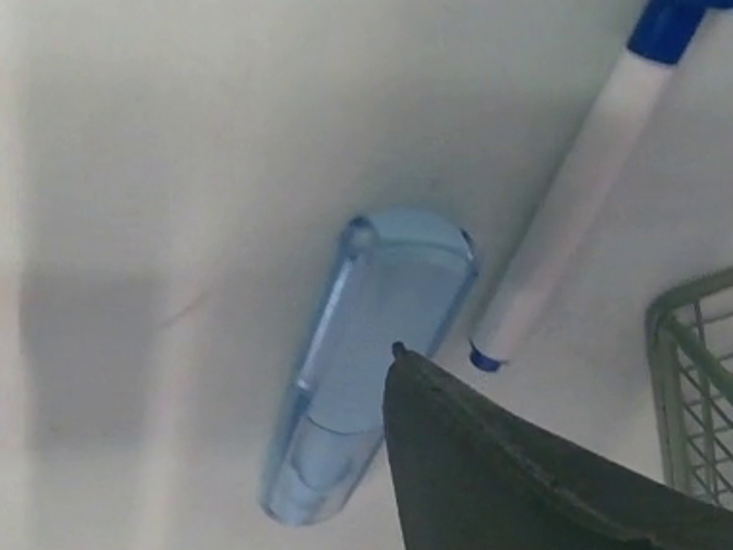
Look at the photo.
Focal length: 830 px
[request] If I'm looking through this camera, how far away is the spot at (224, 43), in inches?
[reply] About 5.3 inches
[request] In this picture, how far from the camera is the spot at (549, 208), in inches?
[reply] About 6.6 inches
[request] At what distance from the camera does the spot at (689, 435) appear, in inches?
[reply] About 8.8 inches
